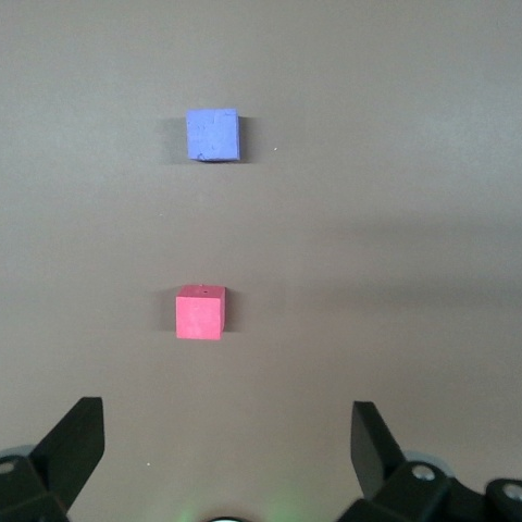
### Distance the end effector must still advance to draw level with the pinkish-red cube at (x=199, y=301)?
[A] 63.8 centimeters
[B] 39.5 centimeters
B

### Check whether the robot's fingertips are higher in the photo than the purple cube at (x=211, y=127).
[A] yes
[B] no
B

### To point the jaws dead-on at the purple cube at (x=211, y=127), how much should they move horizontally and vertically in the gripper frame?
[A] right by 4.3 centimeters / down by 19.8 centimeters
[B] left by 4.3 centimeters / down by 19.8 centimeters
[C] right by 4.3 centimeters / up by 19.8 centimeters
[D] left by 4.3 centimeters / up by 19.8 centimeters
D

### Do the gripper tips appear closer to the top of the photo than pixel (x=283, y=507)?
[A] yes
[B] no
A

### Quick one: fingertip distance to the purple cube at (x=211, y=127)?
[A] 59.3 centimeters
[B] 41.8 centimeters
B

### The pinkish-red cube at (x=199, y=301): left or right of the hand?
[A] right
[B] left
B

